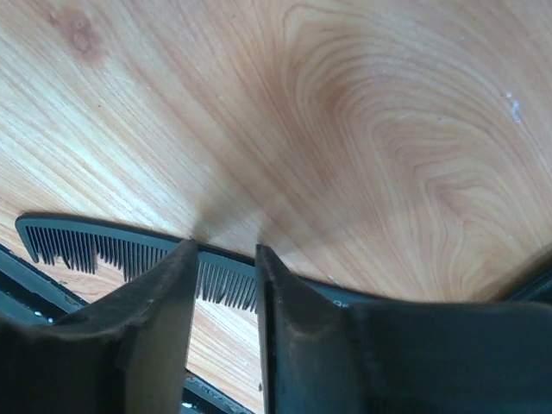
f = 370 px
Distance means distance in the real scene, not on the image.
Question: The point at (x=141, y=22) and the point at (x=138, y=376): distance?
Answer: roughly 9.0 centimetres

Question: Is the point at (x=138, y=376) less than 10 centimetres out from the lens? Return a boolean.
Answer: true

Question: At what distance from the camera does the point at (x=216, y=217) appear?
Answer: roughly 14.2 centimetres

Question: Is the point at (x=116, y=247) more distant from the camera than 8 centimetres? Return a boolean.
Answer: true

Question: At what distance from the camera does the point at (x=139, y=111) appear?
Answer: roughly 11.6 centimetres

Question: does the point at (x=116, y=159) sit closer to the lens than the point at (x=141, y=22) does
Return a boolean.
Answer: false

